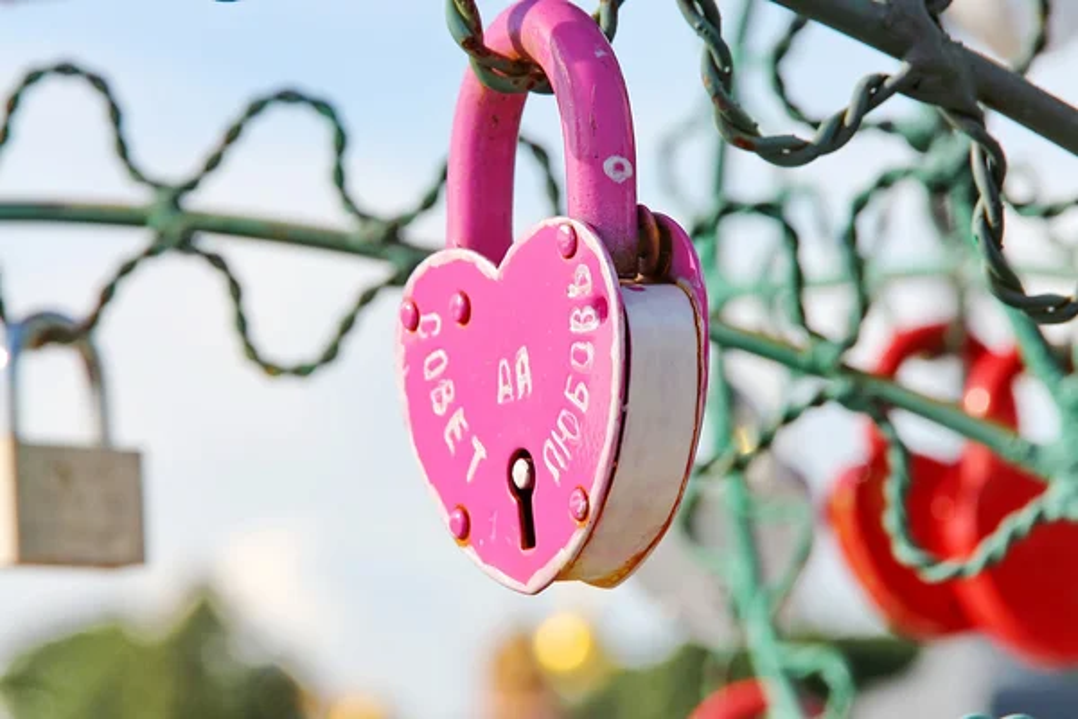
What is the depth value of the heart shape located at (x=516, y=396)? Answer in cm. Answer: 57 cm
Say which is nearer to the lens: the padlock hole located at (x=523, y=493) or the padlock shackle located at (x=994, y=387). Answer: the padlock hole
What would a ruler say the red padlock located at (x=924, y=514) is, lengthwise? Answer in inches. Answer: 4 in
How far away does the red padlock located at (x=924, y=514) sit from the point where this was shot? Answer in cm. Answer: 112 cm
